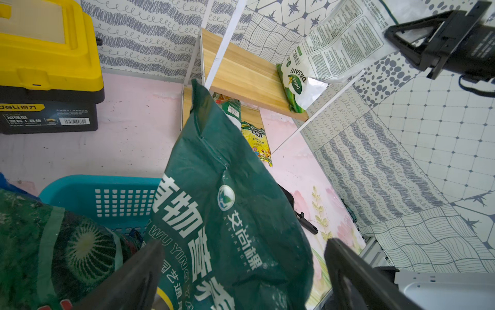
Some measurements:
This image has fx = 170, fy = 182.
Prompt: Am I closer to the basket seen at (114, 200) or to the tall dark green plastic bag seen at (225, 226)? Answer in a sentence.
Response: The closer one is the tall dark green plastic bag.

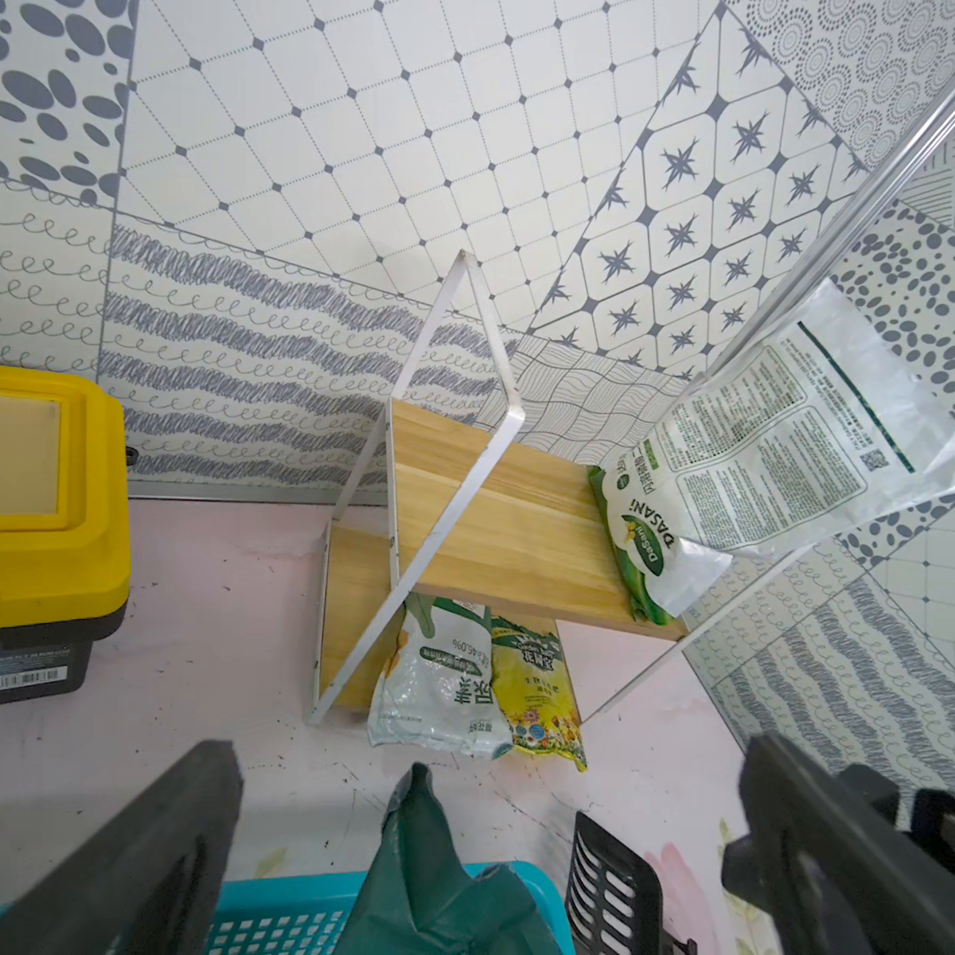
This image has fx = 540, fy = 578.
Prompt: Am I closer to the basket seen at (274, 917) or to the white fertilizer bag seen at (811, 442)? Answer in a sentence.
Response: The closer one is the basket.

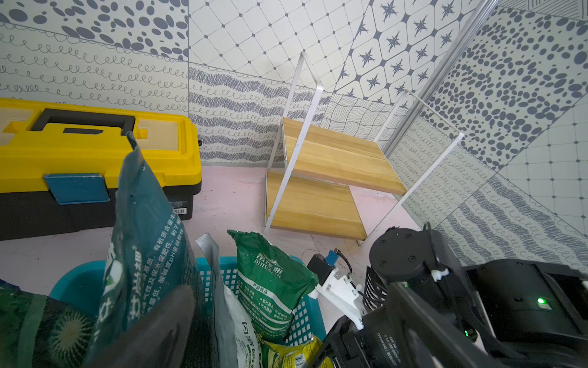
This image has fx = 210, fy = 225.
Prompt: Am I closer to the blue basket seen at (78, 288) or to the green bag seen at (276, 280)? Answer in a sentence.
Response: The closer one is the green bag.

